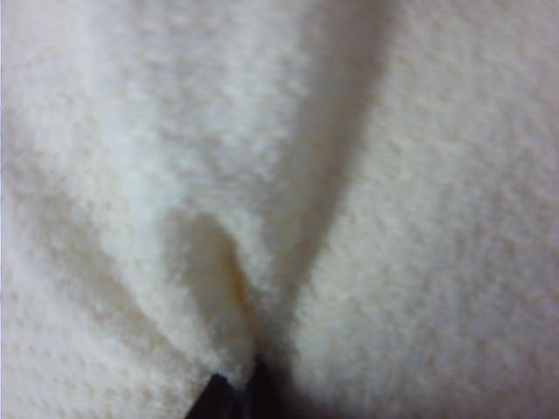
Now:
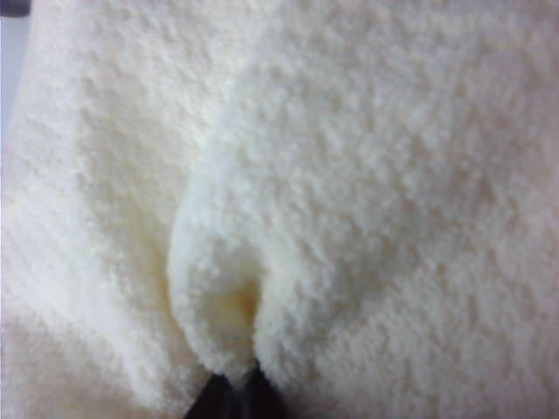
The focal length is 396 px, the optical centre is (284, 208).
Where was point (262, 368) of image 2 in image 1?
moved
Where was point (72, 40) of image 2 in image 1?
out of view
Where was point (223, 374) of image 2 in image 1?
on the gripper
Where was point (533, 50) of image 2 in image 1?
out of view
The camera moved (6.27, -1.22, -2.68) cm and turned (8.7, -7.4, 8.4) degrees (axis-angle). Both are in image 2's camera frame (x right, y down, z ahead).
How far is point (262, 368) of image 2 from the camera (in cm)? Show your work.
Same point in image 1: it moved, so can't triangulate
Depth by eye ≈ 8.8 cm
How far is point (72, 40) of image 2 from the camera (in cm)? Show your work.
Same point in image 1: out of view, so can't triangulate
Depth by eye ≈ 10.7 cm
